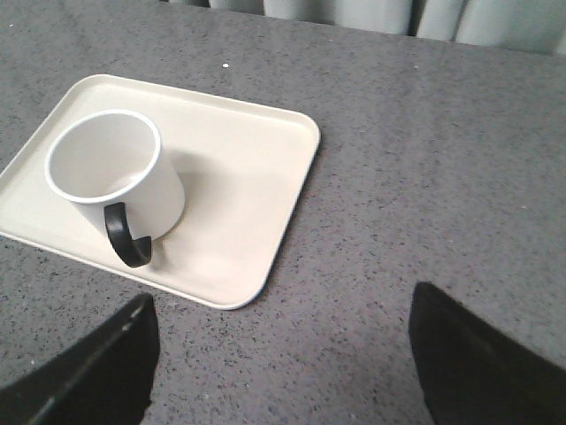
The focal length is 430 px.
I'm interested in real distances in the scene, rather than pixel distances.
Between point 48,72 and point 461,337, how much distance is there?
603 mm

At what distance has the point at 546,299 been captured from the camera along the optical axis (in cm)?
34.2

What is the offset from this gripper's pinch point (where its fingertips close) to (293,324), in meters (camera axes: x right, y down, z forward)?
(0.007, 0.066, 0.234)

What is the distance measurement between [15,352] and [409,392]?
0.314 m

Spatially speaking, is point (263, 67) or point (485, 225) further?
point (263, 67)

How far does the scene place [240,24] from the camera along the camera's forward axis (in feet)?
1.867

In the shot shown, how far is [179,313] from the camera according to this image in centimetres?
36.4

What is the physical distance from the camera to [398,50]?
0.512 m

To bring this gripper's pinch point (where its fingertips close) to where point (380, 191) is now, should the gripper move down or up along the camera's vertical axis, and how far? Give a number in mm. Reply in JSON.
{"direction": "up", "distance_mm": 42}

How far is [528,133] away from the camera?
1.410 feet

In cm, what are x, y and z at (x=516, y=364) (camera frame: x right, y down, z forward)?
(4.0, 2.8, 7.5)

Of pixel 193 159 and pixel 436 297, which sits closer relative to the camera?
pixel 436 297

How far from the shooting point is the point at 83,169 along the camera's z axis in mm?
389

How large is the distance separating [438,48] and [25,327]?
1.665 ft

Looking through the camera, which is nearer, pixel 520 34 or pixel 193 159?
pixel 193 159

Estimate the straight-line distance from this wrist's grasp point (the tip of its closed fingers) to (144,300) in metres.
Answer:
0.038

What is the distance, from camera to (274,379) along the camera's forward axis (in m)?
0.329

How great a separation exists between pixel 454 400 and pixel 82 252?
1.253ft

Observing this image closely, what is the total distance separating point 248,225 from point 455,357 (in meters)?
0.320

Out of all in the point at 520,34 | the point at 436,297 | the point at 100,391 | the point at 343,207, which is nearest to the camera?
the point at 100,391

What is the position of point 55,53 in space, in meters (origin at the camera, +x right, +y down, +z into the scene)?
(-0.294, -0.194, 0.574)

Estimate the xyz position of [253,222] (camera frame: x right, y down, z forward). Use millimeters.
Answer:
(-25, 19, 402)

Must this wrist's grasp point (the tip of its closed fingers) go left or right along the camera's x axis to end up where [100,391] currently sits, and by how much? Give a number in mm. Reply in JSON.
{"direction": "left", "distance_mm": 36}

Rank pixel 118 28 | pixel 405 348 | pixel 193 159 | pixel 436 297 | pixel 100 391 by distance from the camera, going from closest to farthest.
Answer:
pixel 100 391 → pixel 436 297 → pixel 405 348 → pixel 193 159 → pixel 118 28

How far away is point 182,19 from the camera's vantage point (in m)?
0.586

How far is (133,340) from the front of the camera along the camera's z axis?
95 mm

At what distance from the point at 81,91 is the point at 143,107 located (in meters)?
0.085
